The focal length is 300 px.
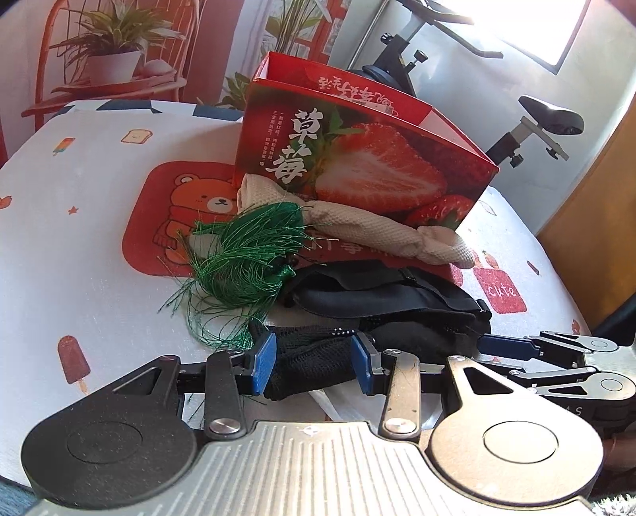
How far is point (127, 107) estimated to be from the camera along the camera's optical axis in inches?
15.68

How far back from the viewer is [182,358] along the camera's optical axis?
18.3 cm

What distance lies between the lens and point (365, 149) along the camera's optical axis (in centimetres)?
28.8

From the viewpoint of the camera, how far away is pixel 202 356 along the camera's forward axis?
190 millimetres

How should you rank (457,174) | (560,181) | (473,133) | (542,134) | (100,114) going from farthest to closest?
(473,133)
(560,181)
(542,134)
(100,114)
(457,174)

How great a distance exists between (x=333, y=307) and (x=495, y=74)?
4.215 feet

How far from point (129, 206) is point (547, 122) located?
1057mm

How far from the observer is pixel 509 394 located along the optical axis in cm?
6.5

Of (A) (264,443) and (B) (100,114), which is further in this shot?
(B) (100,114)

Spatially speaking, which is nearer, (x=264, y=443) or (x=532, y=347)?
(x=264, y=443)

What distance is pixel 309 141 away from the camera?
0.279 metres

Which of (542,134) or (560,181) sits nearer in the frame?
(542,134)

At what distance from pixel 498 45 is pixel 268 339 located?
1.406m

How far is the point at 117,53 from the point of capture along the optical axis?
1.481 ft

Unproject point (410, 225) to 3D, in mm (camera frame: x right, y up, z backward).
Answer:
(128, 56, -373)

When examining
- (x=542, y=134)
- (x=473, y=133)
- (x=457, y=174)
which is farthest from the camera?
(x=473, y=133)

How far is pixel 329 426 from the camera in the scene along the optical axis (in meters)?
0.061

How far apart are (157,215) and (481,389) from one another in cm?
28.7

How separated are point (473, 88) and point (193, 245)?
130.7 centimetres

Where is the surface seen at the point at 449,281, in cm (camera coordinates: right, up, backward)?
(14.9, -1.5, -30.0)

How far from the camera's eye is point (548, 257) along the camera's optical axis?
0.542 metres

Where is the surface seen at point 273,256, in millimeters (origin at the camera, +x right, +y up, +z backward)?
(-29, 9, -217)

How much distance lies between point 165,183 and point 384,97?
377mm
